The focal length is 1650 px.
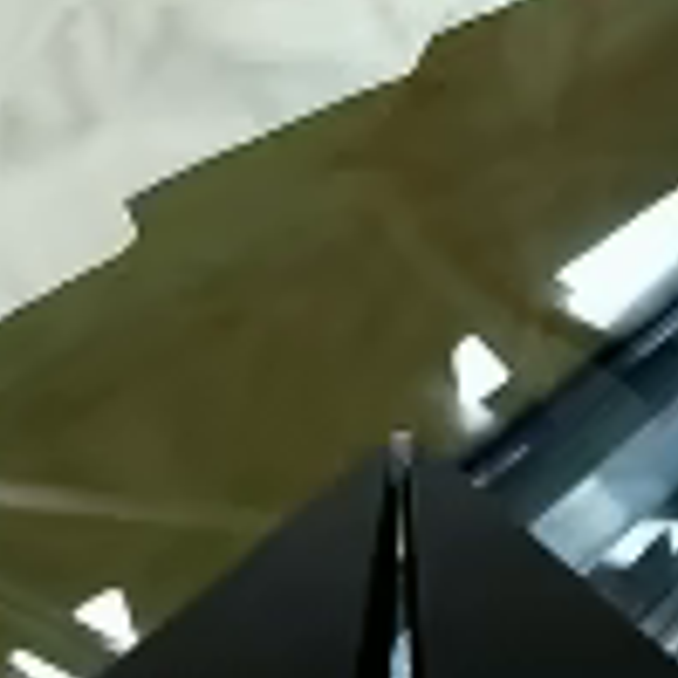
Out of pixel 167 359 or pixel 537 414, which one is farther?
pixel 537 414

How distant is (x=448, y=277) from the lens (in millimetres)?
580

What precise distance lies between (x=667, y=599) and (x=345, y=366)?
253 millimetres

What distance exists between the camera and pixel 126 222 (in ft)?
1.43

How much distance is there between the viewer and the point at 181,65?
1.411 feet

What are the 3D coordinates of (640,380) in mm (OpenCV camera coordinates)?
(128, 18, 700)

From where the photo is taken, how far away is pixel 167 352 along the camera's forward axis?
1.561 ft

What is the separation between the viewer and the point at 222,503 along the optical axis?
512 mm

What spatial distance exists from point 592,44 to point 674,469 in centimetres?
20.3

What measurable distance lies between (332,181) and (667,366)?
9.92 inches

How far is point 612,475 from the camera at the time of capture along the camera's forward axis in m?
0.68

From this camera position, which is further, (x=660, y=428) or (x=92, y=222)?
(x=660, y=428)

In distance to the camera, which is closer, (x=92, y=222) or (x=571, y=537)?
(x=92, y=222)

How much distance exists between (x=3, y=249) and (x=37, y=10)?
0.06m

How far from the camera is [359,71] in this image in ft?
1.61

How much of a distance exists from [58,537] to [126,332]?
0.06m

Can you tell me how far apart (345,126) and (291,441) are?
0.340 feet

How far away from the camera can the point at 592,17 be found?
604mm

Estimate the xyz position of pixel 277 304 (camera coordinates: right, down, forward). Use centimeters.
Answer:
(-1.9, -1.1, 51.0)

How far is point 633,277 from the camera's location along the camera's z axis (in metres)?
0.69

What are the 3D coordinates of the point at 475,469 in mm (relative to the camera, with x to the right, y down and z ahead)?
(52, 50, 629)
